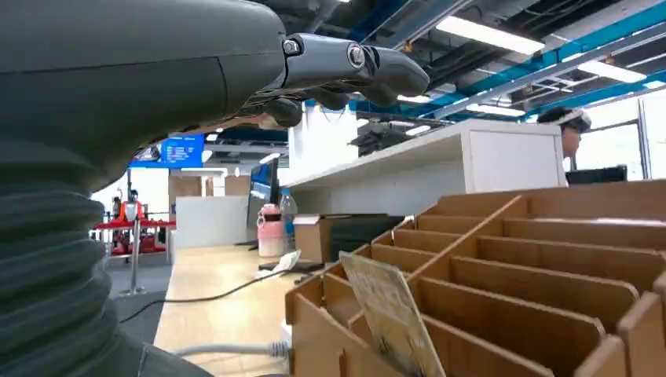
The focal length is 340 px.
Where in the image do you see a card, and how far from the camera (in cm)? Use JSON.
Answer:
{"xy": [393, 313], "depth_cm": 11.3}

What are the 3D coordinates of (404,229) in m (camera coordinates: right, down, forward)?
(0.050, 0.030, 0.259)

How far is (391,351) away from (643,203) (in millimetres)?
147

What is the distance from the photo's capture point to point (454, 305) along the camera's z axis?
15.3 cm

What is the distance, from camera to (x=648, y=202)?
0.16 meters

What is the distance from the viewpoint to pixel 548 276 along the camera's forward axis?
0.14 m

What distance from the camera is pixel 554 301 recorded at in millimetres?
135

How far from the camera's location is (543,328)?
0.12 m

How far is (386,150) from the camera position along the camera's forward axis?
0.60 metres

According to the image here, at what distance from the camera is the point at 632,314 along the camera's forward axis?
101mm

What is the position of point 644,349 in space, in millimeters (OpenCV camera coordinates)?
(92, 48, 100)

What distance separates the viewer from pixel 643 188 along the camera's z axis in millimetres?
165

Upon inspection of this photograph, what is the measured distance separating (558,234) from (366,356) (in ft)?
0.39

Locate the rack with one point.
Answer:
[510, 267]
